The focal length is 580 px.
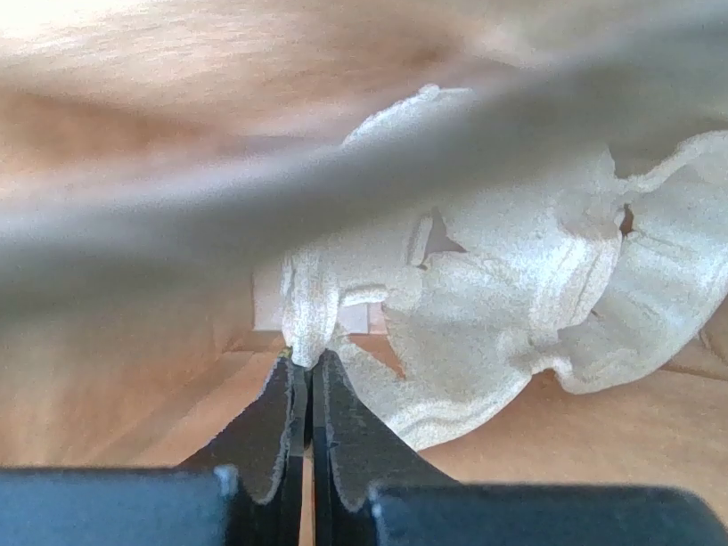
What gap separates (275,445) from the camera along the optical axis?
83 millimetres

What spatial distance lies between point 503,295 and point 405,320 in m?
0.022

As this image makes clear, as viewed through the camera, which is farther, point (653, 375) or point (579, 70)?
point (653, 375)

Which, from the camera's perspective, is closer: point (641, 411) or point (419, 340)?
point (419, 340)

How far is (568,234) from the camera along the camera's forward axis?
124 millimetres

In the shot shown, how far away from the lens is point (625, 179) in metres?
0.133

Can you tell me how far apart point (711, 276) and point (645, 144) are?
0.036 m

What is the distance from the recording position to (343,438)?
87mm

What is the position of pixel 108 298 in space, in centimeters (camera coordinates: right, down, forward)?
(-6.3, 0.6, 13.7)

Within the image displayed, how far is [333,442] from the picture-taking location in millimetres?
86

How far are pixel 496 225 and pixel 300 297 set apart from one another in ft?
0.183

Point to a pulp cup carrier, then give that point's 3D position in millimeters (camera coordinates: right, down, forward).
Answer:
(526, 287), at (34, 3, 128)

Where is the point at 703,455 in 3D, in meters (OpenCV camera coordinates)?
(0.083, 0.045, 0.148)

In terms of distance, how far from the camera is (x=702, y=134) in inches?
5.28

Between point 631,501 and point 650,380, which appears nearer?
point 631,501

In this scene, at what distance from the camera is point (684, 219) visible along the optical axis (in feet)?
0.462

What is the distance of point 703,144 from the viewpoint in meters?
0.134

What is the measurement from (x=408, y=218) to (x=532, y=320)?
35 mm
